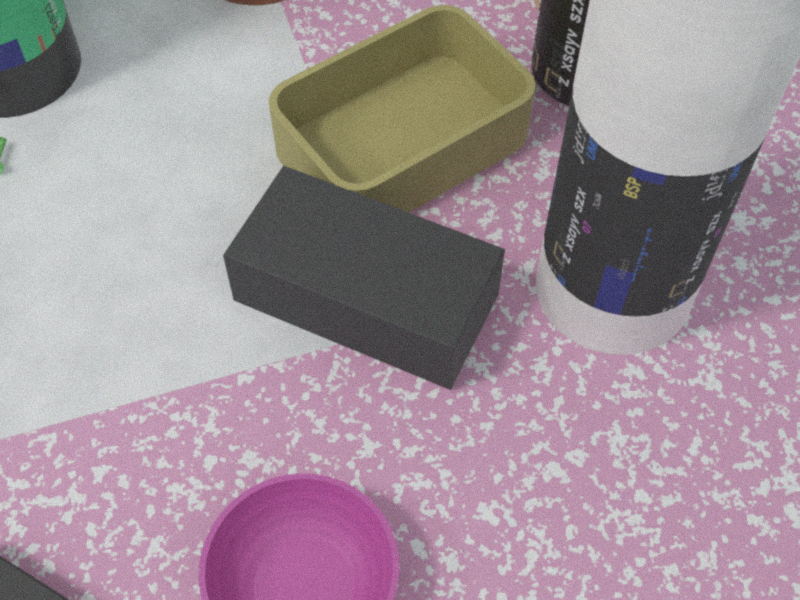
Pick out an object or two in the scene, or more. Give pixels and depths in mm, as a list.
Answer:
- tray (406, 110): 688 mm

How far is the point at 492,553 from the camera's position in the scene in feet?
1.769

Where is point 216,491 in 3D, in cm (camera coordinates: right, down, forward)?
(-9.3, 9.7, 55.6)

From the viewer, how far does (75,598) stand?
0.527m

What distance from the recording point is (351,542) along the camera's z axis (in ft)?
1.749

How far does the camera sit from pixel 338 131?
0.678 metres

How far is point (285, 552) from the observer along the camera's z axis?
535 millimetres

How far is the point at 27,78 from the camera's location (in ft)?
2.190

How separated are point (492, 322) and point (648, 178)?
161 millimetres

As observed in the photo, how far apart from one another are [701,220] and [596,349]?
0.121 metres

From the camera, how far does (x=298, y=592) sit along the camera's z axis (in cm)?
52.4

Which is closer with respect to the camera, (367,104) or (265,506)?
(265,506)

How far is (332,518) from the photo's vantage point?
53.6 centimetres

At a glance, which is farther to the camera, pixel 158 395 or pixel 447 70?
pixel 447 70

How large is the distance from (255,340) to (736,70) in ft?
0.982

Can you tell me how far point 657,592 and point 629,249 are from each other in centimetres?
16.6

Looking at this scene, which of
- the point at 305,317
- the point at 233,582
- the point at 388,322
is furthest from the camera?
the point at 305,317

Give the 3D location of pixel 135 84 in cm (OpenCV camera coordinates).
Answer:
(-16.9, -13.8, 70.3)
